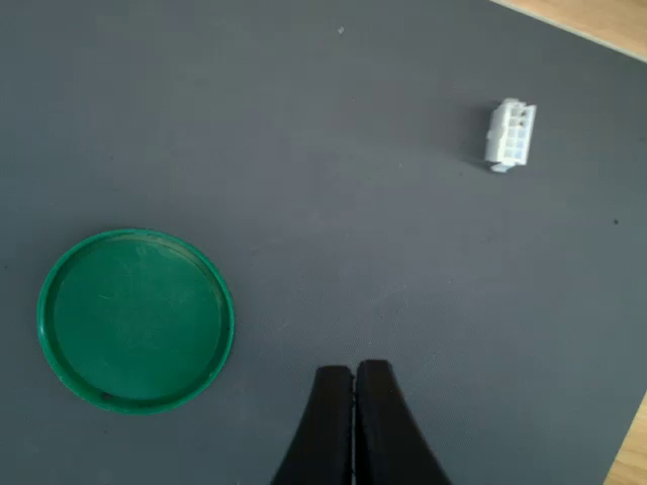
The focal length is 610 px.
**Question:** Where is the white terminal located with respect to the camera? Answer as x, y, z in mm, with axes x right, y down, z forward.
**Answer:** (79, -51, 256)

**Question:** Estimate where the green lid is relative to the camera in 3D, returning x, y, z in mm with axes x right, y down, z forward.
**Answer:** (-87, 32, 286)

